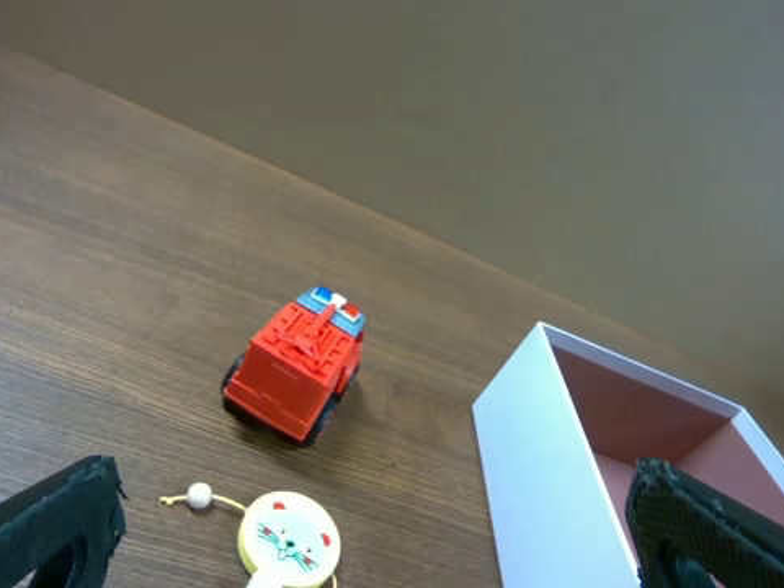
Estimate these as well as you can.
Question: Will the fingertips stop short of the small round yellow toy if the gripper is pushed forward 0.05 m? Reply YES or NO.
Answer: YES

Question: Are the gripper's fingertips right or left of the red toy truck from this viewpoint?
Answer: Right

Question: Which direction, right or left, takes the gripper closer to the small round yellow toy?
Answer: Left

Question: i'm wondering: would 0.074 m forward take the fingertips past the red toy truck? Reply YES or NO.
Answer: NO

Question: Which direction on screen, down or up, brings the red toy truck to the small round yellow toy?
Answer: Down

